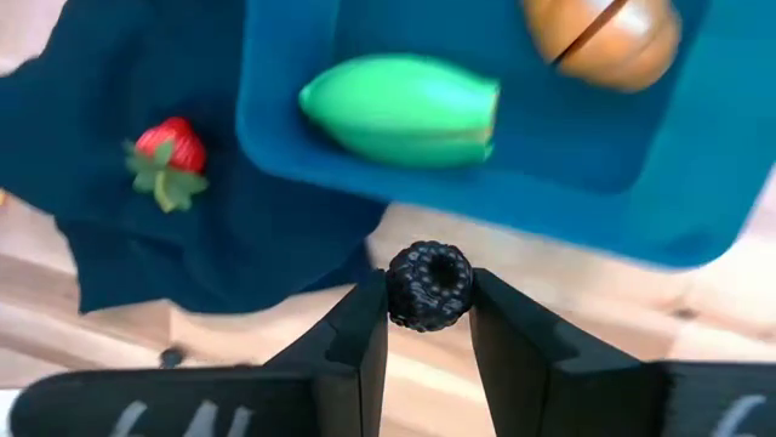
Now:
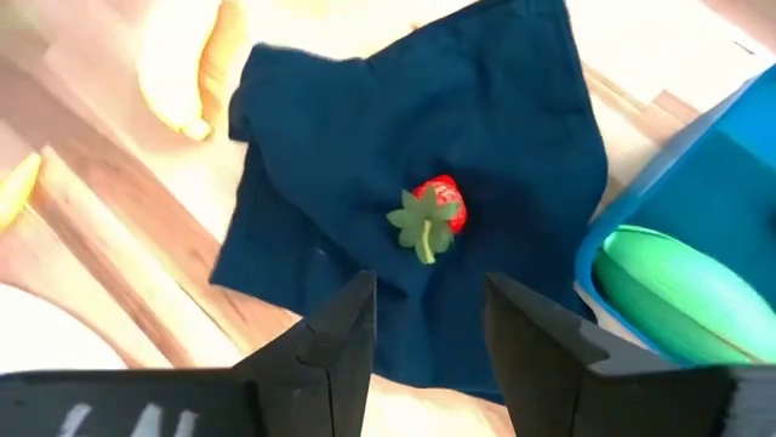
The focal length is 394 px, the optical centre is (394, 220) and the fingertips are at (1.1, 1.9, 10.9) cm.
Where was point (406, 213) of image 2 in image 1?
[140, 176]
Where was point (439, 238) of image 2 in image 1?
[177, 181]
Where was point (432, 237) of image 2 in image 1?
[169, 184]
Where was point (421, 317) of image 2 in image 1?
[206, 259]
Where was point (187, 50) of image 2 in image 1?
out of view
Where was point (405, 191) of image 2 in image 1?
[128, 157]
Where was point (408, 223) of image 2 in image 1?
[148, 184]
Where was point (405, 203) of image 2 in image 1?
[134, 168]
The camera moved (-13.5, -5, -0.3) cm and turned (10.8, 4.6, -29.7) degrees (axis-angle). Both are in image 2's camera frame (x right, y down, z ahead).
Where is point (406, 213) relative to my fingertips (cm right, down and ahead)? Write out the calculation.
Match in image 1: (140, 176)
Lens distortion: small
With the camera's turn undone = (140, 176) rotated by (-10.8, -4.6, 29.7) degrees = (142, 116)
Disparity in x = 142 - 406 = -264 px
Pixels from centre = 142 - 394 = -252 px
Depth = (focal length * move right - pixels from centre * move ahead) / disparity = (394 * (-13.5) - (-252) * (-0.3)) / (-264) = (-5319 - 75.6) / (-264) = -5394.6 / (-264) = 20.4 cm
Right of the camera = (x - centre x) * depth / focal length = (406 - 394) * 20.4 / 394 = 0.6 cm
Down from the camera = (y - centre y) * depth / focal length = (213 - 220) * 20.4 / 394 = -0.4 cm
Offset = (right, down, depth) - fingertips = (0.6, -0.4, 20.4) - (1.1, 1.9, 10.9) = (-0.5, -2.3, 9.5) cm
Would closing now pinch that exact spot? no
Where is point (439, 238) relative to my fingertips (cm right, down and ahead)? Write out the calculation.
Match in image 1: (177, 181)
Lens distortion: small
With the camera's turn undone = (177, 181) rotated by (-10.8, -4.6, 29.7) degrees = (173, 140)
Disparity in x = 173 - 439 = -266 px
Pixels from centre = 173 - 394 = -221 px
Depth = (focal length * move right - pixels from centre * move ahead) / disparity = (394 * (-13.5) - (-221) * (-0.3)) / (-266) = (-5319 - 66.3) / (-266) = -5385.3 / (-266) = 20.2 cm
Right of the camera = (x - centre x) * depth / focal length = (439 - 394) * 20.2 / 394 = 2.3 cm
Down from the camera = (y - centre y) * depth / focal length = (238 - 220) * 20.2 / 394 = 0.9 cm
Offset = (right, down, depth) - fingertips = (2.3, 0.9, 20.2) - (1.1, 1.9, 10.9) = (1.2, -1.0, 9.3) cm
Would closing now pinch that exact spot? no
